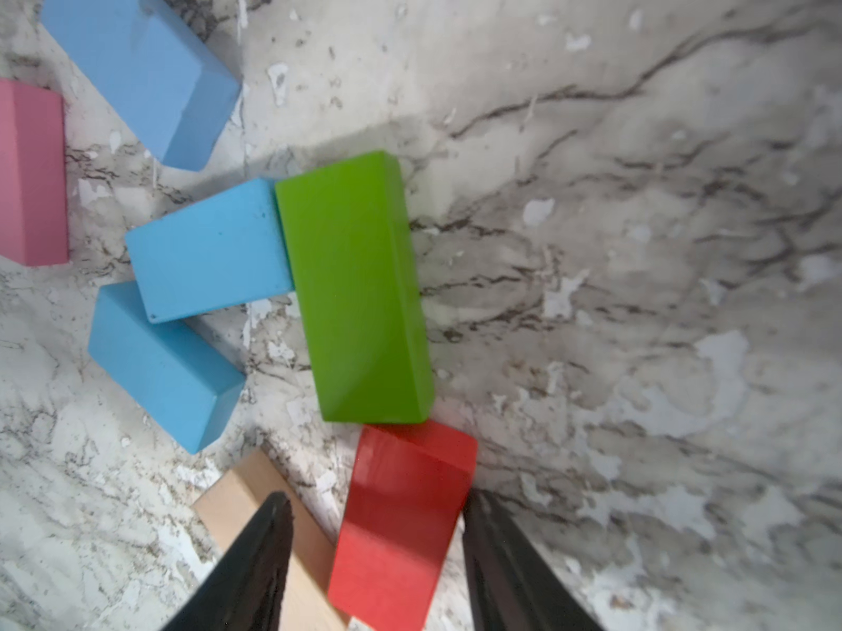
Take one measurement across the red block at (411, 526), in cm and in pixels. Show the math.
Physical size: about 2.9 cm
Endpoints: (345, 510), (451, 537)
Apparent size = sqrt((451 - 345)^2 + (537 - 510)^2) = 109 px
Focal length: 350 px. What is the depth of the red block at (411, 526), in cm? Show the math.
Distance = focal length * physical size / apparent size = 350 * 2.9 / 109 = 9.3 cm
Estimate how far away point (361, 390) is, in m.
0.090
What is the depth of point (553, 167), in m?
0.078
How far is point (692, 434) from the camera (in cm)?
7.9
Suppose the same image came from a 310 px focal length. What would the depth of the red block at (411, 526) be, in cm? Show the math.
Distance = focal length * physical size / apparent size = 310 * 2.9 / 109 = 8.2 cm
